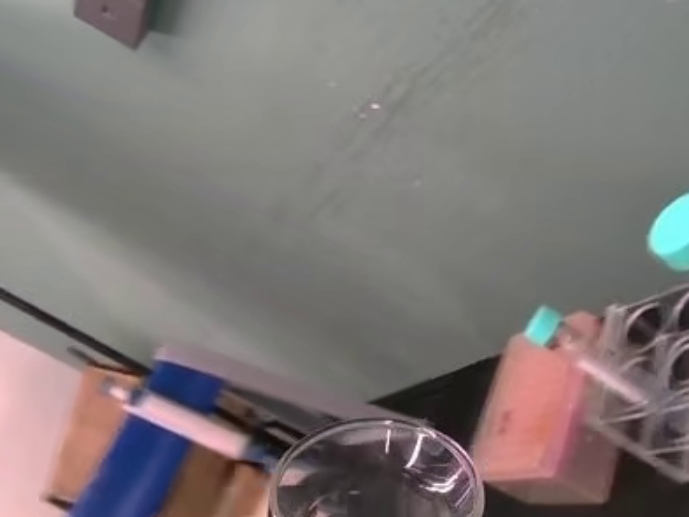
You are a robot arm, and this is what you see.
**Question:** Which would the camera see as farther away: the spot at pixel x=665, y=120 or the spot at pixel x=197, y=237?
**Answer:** spot at pixel x=197, y=237

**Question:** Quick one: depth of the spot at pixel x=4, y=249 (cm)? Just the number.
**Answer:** 179.7

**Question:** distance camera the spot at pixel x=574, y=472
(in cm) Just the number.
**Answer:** 42.9

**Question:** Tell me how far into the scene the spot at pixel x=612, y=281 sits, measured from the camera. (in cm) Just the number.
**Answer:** 98.0

